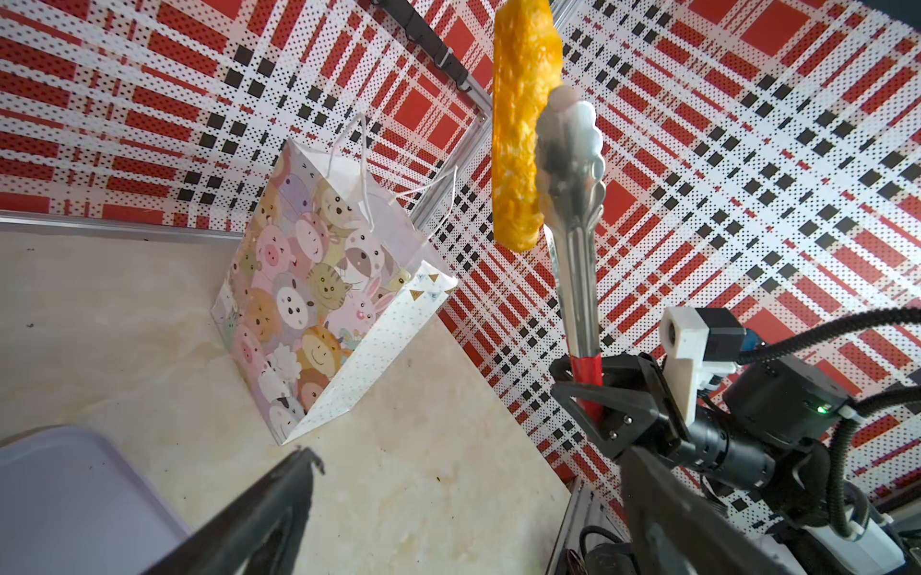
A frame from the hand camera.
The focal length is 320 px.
Q1. For a grab at the centre of this view, which way would the grab be too far relative to the bag at (319,298), left or right?
A1. right

Q2. To drop the bag at (319,298) out of the shot soonest, which way should the camera pan, right or left?
A2. right

